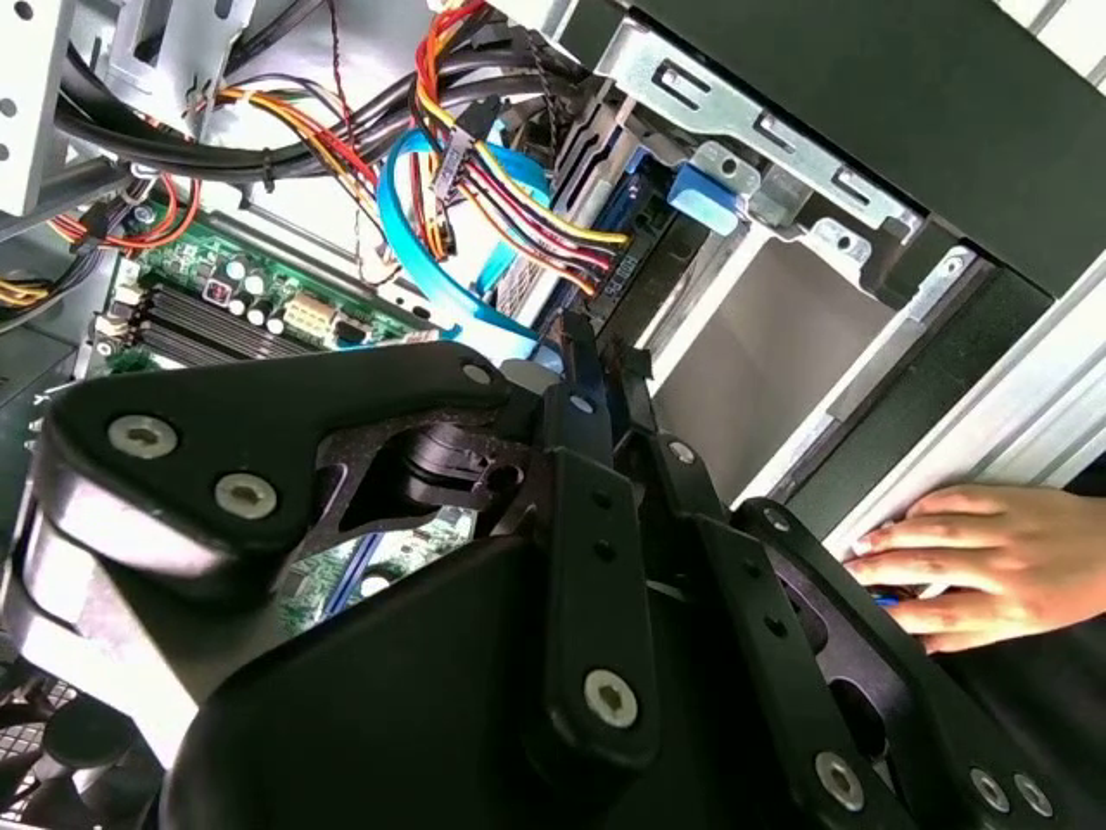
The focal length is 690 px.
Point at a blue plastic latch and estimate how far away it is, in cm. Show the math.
Location: (697, 194)
Opposite edges: (674, 181), (738, 219)
Apparent size = √((738 - 674)² + (219 - 181)²) = 74 px
Physical size ≈ 1.7 cm
Distance from the camera = focal length × physical size / apparent size = 690 × 1.7 / 74 = 15.9 cm
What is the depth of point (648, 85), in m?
0.141
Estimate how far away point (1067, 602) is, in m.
0.392
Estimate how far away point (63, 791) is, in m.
0.310
